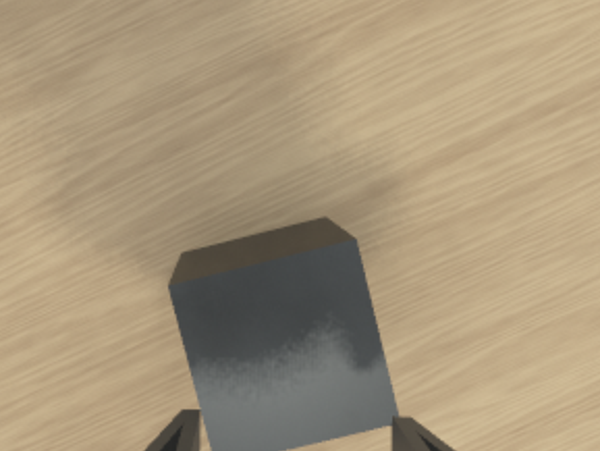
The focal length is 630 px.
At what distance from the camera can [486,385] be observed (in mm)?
260

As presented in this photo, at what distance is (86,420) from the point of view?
0.243 meters

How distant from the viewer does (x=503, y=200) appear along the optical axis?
251 millimetres

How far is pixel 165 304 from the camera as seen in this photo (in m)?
0.241

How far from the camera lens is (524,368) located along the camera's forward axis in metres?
0.261

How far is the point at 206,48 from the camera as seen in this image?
0.230 metres
